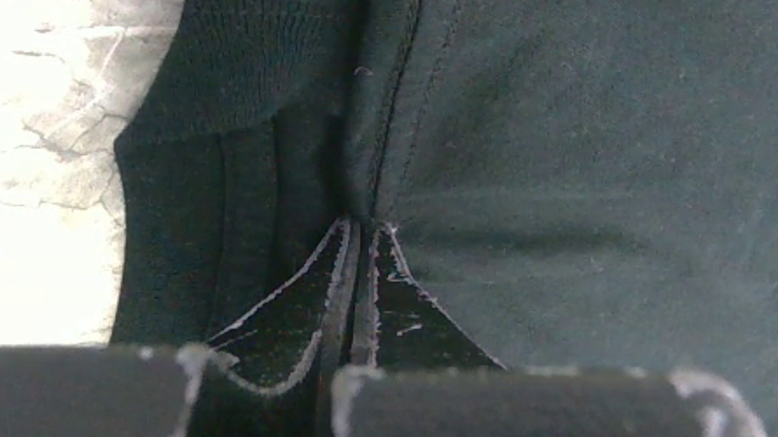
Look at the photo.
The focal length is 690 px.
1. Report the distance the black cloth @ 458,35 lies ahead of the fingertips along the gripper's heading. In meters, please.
0.020
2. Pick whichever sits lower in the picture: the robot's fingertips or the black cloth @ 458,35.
The robot's fingertips
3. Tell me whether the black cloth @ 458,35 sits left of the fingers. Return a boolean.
False
